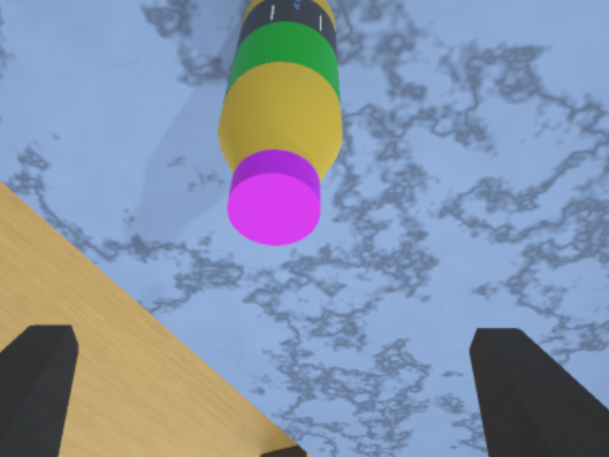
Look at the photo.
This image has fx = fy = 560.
Depth reading at the bottle seen at (281,114) in cm? A rough figure will do. Answer in JSON. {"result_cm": 19}
For this image, determine the depth of point (508,156). Report lengths in cm. A rough figure will do. Answer in JSON. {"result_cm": 34}
hey which is further back, point (82,398) or point (543,140)
Answer in JSON. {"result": "point (82,398)"}
